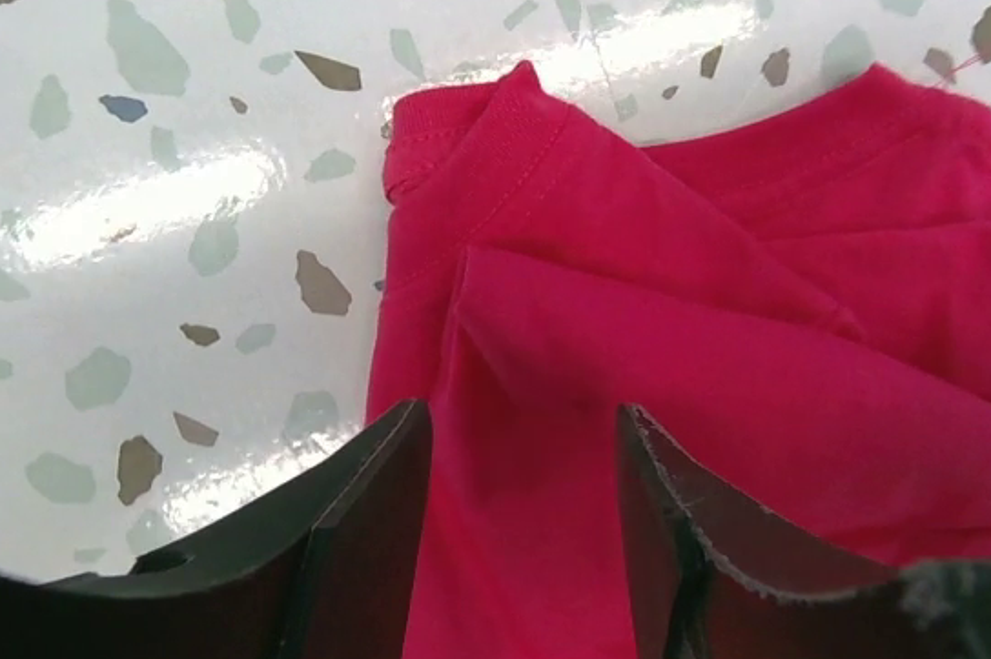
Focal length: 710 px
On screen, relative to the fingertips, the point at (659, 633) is lower.
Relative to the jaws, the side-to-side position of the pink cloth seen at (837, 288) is 9.2 cm to the right.
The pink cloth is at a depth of 21.2 cm.
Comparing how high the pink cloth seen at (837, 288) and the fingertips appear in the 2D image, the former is higher.
